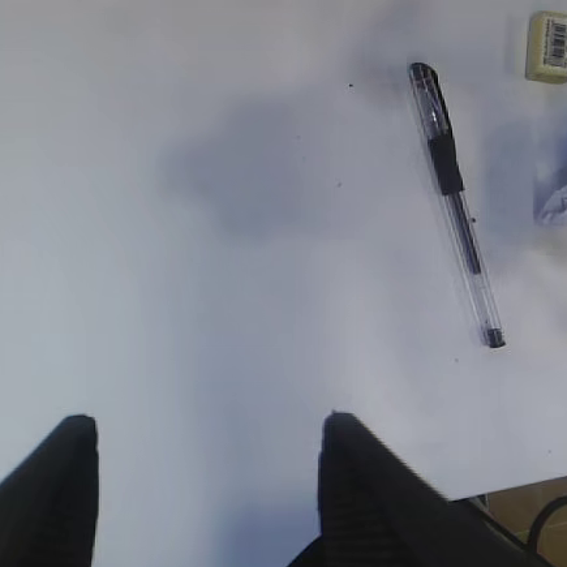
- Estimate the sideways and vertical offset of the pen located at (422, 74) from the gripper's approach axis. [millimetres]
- The gripper should go 110 millimetres right and 58 millimetres up.
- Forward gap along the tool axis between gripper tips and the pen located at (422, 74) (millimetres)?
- 244 millimetres or so.
